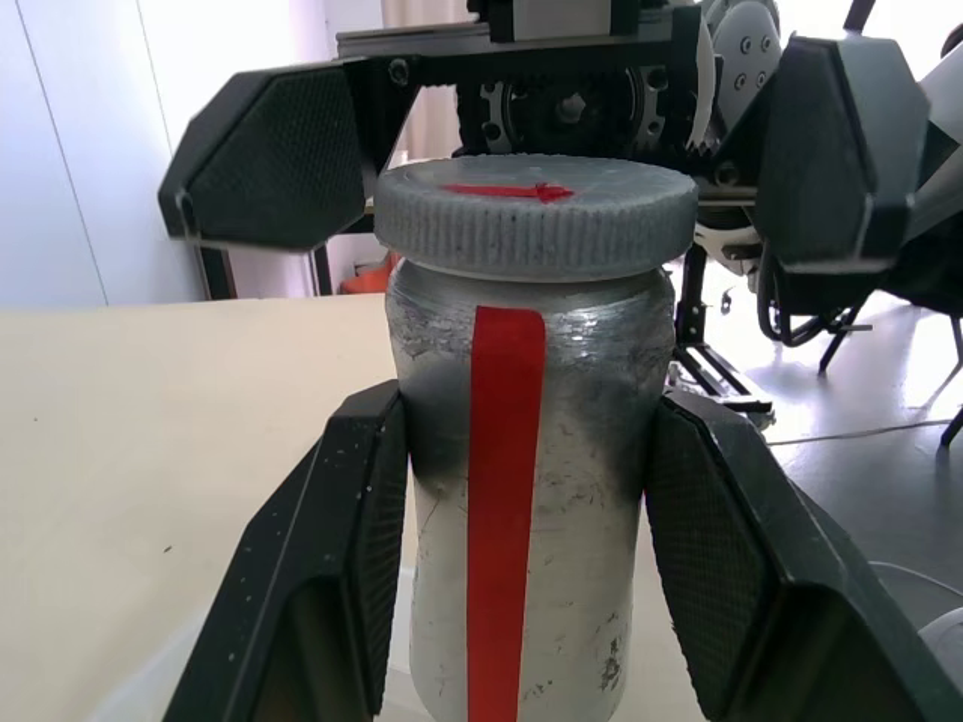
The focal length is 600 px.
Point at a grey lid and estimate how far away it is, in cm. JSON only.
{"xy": [626, 218], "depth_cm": 7.0}
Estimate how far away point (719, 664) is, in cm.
6.6
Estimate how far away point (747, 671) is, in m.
0.063
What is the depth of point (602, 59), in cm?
11.4
